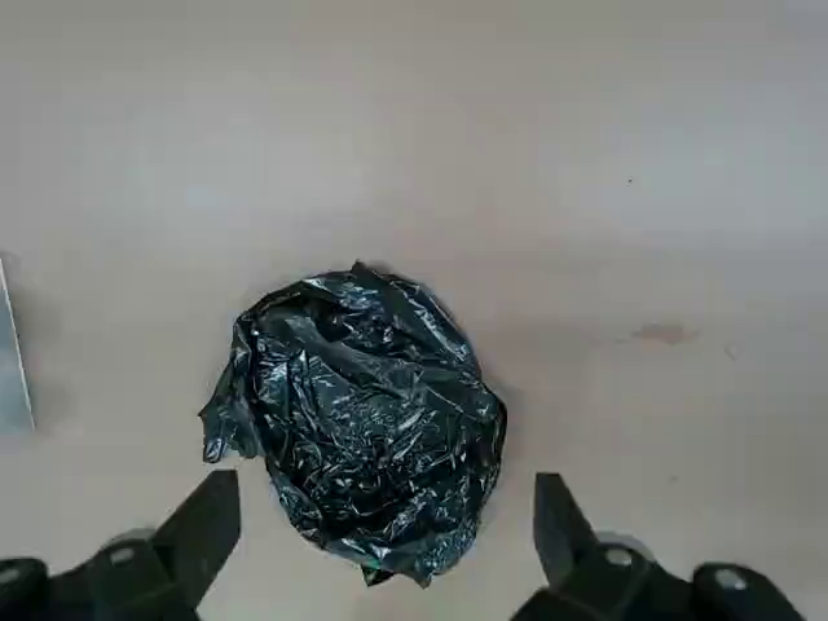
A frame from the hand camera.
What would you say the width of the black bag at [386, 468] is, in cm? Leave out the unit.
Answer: 36.6
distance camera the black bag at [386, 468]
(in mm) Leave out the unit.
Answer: 644
